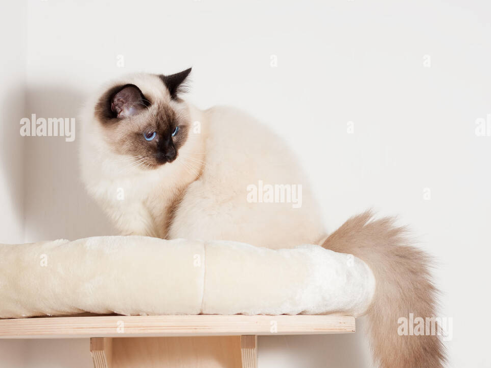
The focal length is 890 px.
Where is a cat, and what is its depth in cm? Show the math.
Location: (229, 196)
Edges: (91, 97), (444, 355)
Apparent span = √((444 - 91)² + (355 - 97)²) = 437 px
True span ≈ 52.4 cm
Distance = focal length · true span / apparent span = 890 · 52.4 / 437 = 106.7 cm
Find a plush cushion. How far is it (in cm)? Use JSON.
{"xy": [163, 279], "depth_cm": 90.5}
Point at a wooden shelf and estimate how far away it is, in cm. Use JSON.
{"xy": [166, 325], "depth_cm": 91.5}
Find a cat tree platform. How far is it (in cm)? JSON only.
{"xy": [171, 358], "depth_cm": 117.3}
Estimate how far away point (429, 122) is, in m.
1.283
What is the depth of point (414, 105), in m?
1.288
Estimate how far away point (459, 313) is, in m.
1.232
